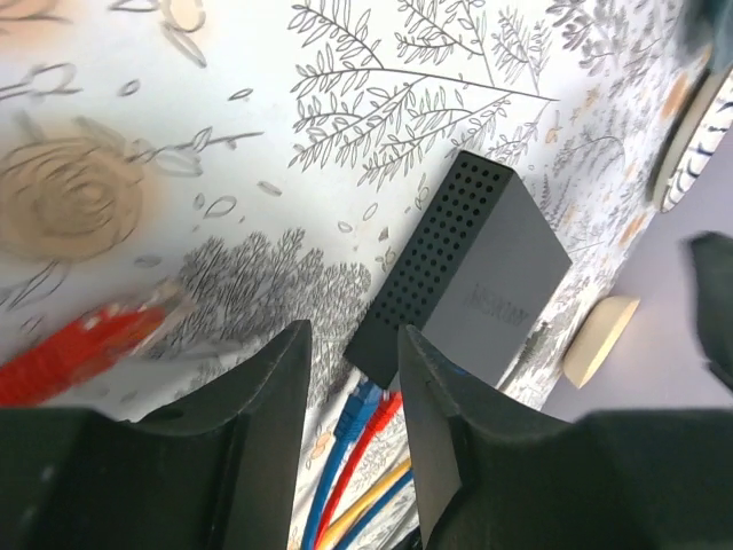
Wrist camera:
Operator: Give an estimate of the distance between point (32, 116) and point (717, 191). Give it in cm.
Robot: 73.3
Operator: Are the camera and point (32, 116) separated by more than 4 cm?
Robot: Yes
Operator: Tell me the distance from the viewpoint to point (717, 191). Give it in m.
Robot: 0.580
